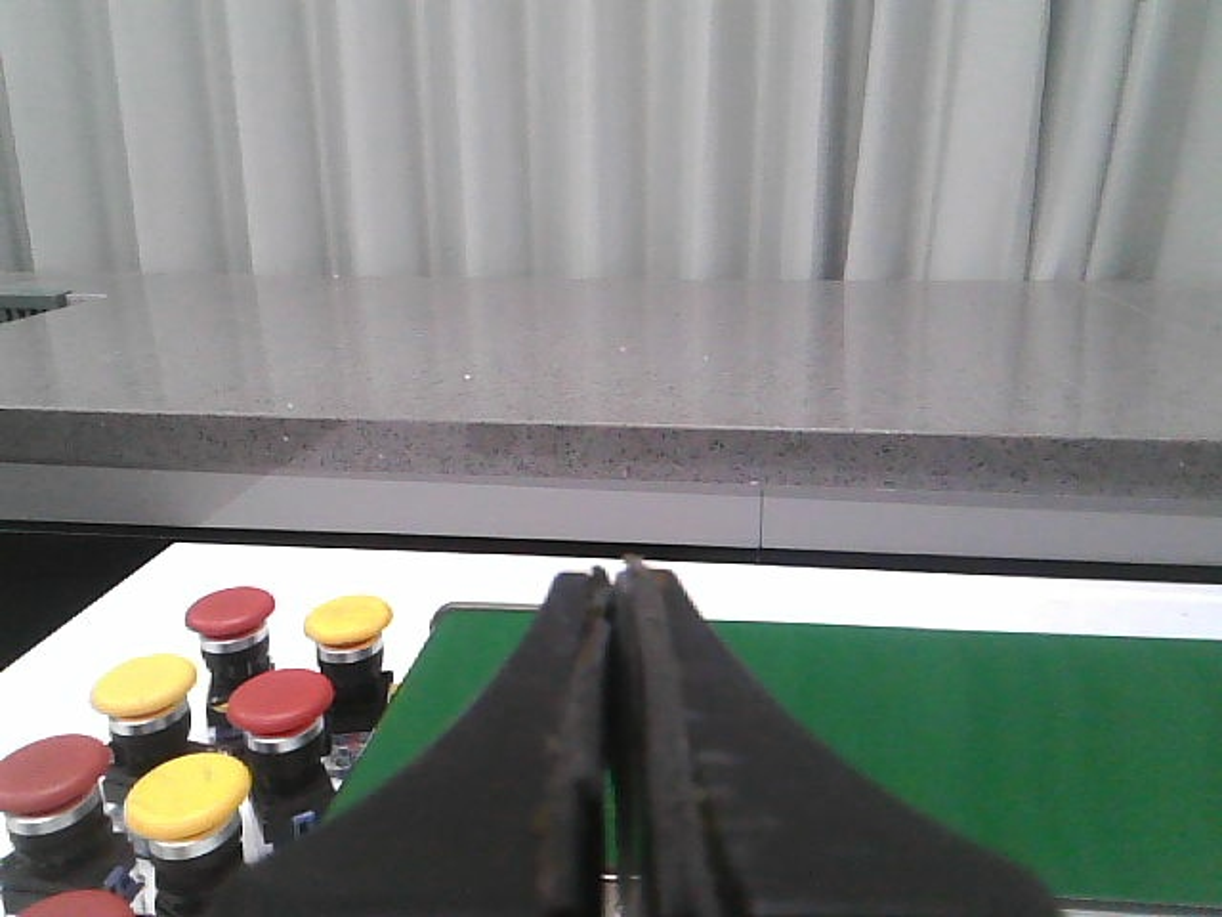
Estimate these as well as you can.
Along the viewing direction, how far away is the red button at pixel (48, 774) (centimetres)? Around 32 cm.
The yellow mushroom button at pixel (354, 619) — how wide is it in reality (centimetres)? Around 4 cm.
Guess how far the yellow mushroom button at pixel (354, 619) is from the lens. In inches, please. Around 16 in.
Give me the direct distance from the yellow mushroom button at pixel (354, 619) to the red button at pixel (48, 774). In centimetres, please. Around 13 cm.
